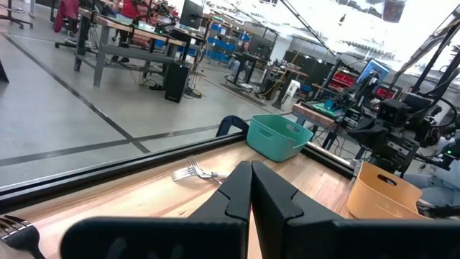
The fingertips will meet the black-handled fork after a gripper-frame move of 21.7 cm left, 12.0 cm down and 8.1 cm forward.
